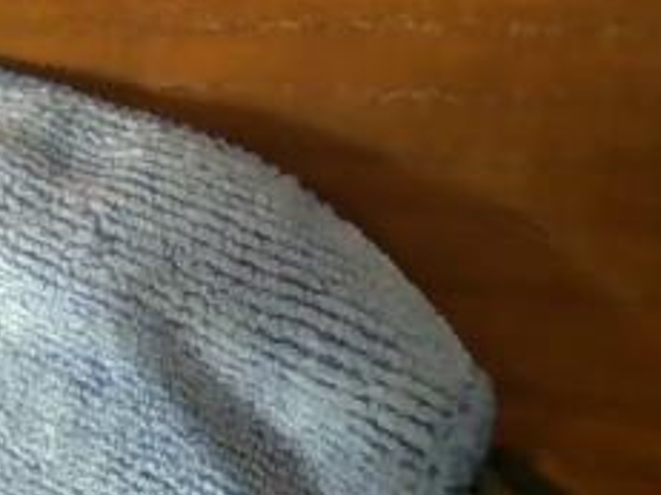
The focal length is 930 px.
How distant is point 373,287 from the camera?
0.118 meters

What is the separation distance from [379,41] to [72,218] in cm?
4.9

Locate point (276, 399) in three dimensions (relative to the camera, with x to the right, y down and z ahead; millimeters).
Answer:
(-7, 19, 118)

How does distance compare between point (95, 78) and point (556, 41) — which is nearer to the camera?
point (556, 41)

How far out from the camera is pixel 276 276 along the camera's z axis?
0.120 m

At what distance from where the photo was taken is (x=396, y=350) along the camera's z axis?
0.114 m

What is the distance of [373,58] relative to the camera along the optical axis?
0.126 m

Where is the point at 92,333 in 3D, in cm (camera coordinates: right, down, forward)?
(-3.3, 1.2, 12.5)

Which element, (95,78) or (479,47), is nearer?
(479,47)

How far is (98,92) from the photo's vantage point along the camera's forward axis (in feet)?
0.461

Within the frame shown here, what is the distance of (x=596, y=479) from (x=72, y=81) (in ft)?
0.303

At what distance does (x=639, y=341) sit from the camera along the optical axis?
0.113m

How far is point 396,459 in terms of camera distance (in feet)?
0.367

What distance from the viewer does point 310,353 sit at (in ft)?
0.382

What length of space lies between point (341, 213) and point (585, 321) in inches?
1.28

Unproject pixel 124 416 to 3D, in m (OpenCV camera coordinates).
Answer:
(-0.028, 0.023, 0.124)

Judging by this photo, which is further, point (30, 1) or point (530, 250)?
point (30, 1)

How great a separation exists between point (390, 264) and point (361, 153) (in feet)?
0.053

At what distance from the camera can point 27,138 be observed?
0.134 metres

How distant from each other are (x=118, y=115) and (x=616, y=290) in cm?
6.9
